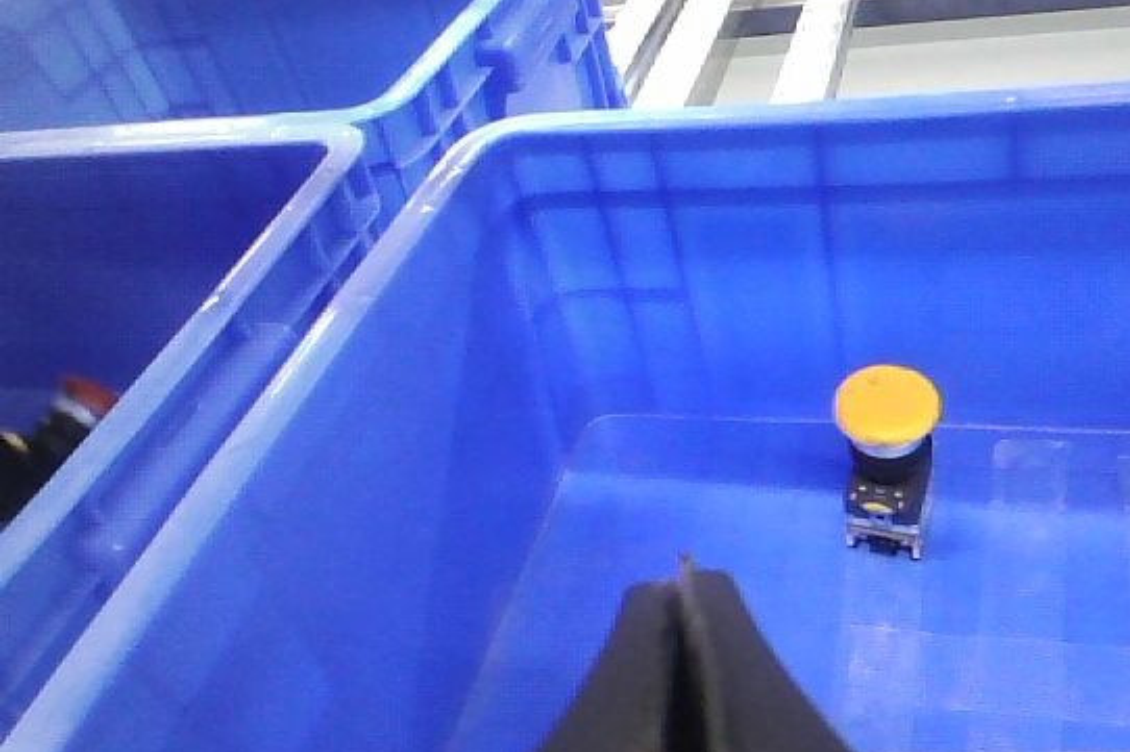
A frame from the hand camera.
A vertical line starts at the photo's centre and slides sideways. To reach a side edge without ever crossing the orange-yellow domed button at (887, 407), which way should it slide, right or left?
=> Left
After a pan to centre the orange-yellow domed button at (887, 407) that goes twice as far as needed, on which side of centre does the orange-yellow domed button at (887, 407) end up, left or right?
=> Left
